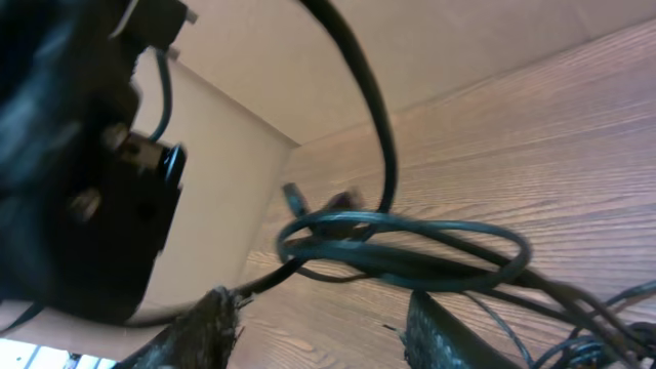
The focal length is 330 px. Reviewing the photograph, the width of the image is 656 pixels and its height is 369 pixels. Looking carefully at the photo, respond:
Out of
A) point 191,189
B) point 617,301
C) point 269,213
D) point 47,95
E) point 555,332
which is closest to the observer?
point 47,95

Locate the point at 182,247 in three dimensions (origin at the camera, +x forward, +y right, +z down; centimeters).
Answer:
(95.7, -41.1, 18.6)

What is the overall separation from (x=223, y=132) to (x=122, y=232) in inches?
39.15

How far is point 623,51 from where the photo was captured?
0.44m

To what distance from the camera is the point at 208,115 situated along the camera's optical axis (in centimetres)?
102.7

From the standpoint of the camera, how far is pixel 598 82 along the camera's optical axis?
0.45m

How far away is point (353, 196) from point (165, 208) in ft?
2.12

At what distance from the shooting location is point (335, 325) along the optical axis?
61.4 cm

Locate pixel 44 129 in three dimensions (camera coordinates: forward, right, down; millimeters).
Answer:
(97, -82, -16)

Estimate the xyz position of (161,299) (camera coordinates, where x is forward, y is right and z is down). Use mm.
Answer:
(911, -452, 322)

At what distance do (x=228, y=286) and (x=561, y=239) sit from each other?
35.10 inches

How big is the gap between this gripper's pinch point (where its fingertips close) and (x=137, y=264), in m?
0.06

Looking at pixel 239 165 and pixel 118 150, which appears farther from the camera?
pixel 239 165

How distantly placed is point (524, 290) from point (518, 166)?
0.18 m

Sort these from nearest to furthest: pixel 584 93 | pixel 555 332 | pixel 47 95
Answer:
pixel 47 95, pixel 555 332, pixel 584 93

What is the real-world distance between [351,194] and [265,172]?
17.86 inches

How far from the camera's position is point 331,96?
0.83m

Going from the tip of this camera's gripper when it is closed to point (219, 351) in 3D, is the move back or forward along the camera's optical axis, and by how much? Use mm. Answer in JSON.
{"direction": "back", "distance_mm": 18}

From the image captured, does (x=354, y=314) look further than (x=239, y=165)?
No

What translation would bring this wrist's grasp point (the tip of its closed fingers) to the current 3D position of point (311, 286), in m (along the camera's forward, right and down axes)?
(0.630, -0.031, 0.190)

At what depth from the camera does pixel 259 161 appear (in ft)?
3.69

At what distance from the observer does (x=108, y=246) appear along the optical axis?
10.4 centimetres

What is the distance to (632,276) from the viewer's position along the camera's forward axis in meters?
0.33

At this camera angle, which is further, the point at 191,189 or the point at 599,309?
the point at 191,189

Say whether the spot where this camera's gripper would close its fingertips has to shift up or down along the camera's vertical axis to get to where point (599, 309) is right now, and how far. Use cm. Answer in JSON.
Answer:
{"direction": "down", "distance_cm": 9.3}

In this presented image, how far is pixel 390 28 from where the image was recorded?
0.59 meters

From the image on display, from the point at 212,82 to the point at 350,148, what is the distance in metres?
0.47
